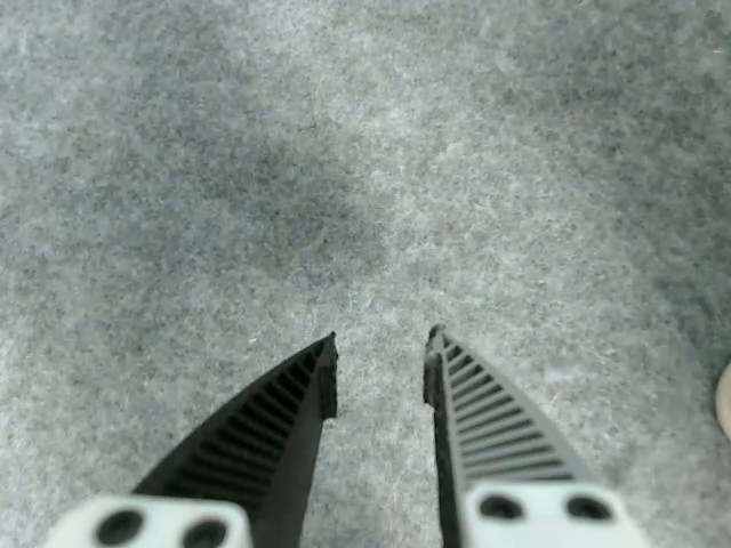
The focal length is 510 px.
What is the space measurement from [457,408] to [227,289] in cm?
10.4

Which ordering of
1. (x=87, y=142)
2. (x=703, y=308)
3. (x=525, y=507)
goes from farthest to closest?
(x=87, y=142)
(x=703, y=308)
(x=525, y=507)

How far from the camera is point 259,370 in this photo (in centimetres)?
17.3

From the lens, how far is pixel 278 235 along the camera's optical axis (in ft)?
0.568

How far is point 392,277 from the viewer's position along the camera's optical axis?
0.553ft

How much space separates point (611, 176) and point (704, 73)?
0.139 ft

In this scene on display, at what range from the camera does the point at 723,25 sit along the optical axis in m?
0.160

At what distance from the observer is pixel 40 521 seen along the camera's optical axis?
178 mm

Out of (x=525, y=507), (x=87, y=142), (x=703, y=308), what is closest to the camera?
(x=525, y=507)

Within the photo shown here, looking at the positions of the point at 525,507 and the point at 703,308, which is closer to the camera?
the point at 525,507

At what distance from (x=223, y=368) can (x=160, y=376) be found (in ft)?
0.073

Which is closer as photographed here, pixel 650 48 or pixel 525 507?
pixel 525 507

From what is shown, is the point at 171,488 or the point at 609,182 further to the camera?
the point at 609,182

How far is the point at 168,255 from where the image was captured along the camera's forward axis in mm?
177

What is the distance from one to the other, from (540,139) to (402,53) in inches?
2.09

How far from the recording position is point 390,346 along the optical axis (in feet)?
0.551

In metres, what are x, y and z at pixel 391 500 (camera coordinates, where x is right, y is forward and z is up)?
(0.008, 0.166, -0.073)

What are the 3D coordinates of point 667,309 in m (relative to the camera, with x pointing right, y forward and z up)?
(0.093, 0.159, -0.011)

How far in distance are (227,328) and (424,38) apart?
11.6 centimetres

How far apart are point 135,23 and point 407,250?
0.124m

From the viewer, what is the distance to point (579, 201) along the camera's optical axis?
16.3cm

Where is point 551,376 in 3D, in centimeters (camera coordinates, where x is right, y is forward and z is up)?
(5.8, 16.2, -3.2)

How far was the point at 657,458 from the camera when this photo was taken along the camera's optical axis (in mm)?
158
